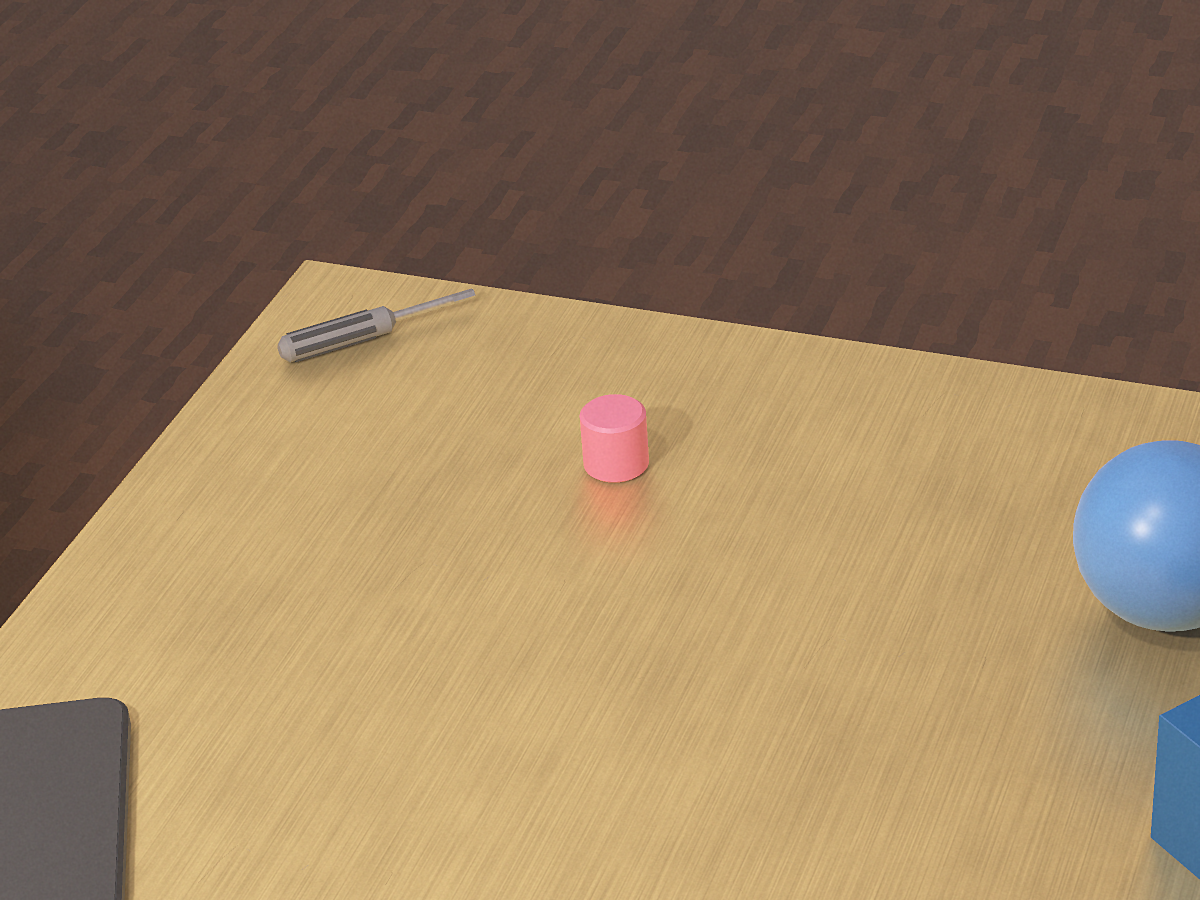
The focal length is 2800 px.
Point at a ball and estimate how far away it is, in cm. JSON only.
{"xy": [1144, 535], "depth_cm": 94.9}
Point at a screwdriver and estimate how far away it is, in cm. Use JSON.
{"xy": [355, 328], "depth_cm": 116.4}
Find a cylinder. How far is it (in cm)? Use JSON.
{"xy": [614, 438], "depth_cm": 106.7}
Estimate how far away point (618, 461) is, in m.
1.074
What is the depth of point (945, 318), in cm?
242.3
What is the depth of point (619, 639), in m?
1.004
